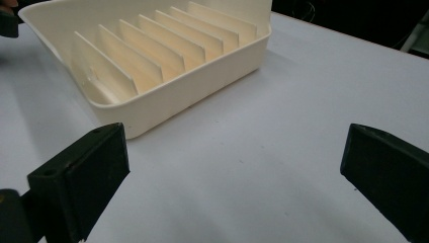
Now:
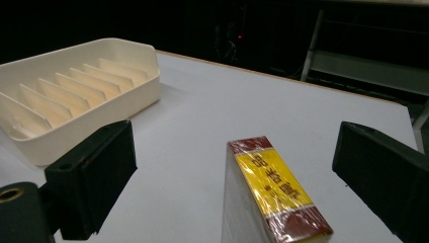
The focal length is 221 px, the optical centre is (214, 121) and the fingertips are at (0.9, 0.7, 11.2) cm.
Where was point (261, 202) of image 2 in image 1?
out of view
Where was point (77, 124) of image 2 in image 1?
[168, 90]
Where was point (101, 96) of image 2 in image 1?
[201, 55]
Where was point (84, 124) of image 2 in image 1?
[175, 91]
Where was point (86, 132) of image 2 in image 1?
[175, 103]
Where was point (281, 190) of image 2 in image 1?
out of view
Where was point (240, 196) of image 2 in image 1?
out of view
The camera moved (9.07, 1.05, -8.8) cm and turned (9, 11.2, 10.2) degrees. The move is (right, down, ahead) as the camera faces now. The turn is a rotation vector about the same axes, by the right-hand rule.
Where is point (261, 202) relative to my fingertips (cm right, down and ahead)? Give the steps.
In image 1: out of view, so can't triangulate
Depth by eye ≈ 9.1 cm
Right of the camera = (x - centre x) * depth / focal length = (261 - 214) * 9.1 / 221 = 1.9 cm
Down from the camera = (y - centre y) * depth / focal length = (202 - 121) * 9.1 / 221 = 3.3 cm
From the fingertips = (right, down, depth) - fingertips = (1.9, 3.3, 9.1) - (0.9, 0.7, 11.2) = (1.0, 2.6, -2.1) cm
Between the fingers? no
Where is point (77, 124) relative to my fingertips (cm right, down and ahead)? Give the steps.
In image 1: (168, 90)
Lens distortion: small
With the camera's turn undone = (168, 90) rotated by (-9, -11.2, -10.2) degrees = (119, 137)
Shift in x = 119 - 77 = 42 px
Pixels from centre = 119 - 214 = -95 px
Depth = (focal length * move right - pixels from centre * move ahead) / shift = (221 * 9.07 - (-95) * (-8.8)) / 42 = (2004.47 - 836) / 42 = 1168.47 / 42 = 27.8 cm
Right of the camera ≈ -17.4 cm
Down from the camera ≈ 0.3 cm
From the fingertips = (right, down, depth) - fingertips = (-17.4, 0.3, 27.8) - (0.9, 0.7, 11.2) = (-18.3, -0.4, 16.6) cm
Between the fingers? no
